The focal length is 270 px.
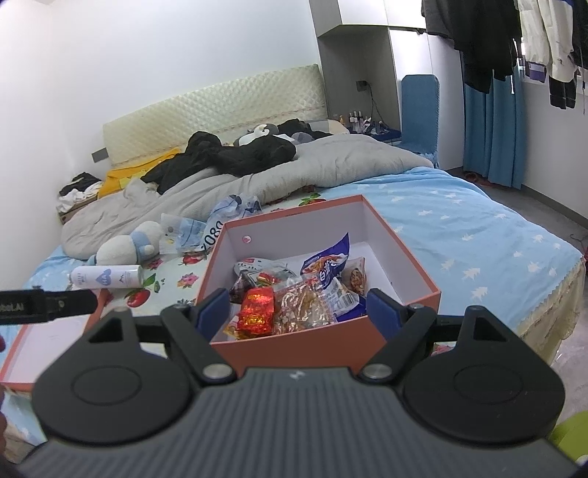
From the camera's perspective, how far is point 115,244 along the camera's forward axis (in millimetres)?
612

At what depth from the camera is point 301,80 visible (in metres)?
1.906

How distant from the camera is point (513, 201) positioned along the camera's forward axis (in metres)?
1.639

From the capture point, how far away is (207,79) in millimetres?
1804

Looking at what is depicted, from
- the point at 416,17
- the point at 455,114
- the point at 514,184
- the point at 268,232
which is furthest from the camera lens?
the point at 455,114

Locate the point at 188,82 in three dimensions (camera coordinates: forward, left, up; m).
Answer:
(1.777, 0.851, 1.127)

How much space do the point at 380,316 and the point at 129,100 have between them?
7.760 feet

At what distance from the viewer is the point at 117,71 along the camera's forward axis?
1571 millimetres

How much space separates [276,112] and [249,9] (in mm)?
934

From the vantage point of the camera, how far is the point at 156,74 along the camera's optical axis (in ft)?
5.523

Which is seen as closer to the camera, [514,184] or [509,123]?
[509,123]

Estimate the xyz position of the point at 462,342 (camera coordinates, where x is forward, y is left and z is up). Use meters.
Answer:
(0.062, -0.047, -0.033)

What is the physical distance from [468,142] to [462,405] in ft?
8.499

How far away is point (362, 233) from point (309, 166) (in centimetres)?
40.5

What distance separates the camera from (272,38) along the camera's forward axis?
176.8 centimetres

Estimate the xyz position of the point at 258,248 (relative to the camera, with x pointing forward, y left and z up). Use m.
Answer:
(0.592, 0.087, -0.045)

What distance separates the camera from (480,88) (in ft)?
3.393

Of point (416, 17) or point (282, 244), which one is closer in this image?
point (282, 244)

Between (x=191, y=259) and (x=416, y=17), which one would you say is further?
(x=416, y=17)

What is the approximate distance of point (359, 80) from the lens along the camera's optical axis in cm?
199.2

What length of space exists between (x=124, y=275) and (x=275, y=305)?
1.341 ft

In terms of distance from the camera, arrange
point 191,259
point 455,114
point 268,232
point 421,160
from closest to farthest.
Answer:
1. point 268,232
2. point 191,259
3. point 421,160
4. point 455,114

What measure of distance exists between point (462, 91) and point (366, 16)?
3.514 feet
